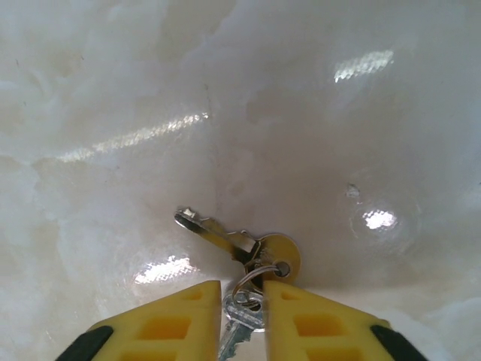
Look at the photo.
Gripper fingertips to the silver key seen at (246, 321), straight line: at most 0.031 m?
yes
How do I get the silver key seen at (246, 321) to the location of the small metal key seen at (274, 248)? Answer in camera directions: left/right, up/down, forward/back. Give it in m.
right 0.009, up 0.028, back 0.010
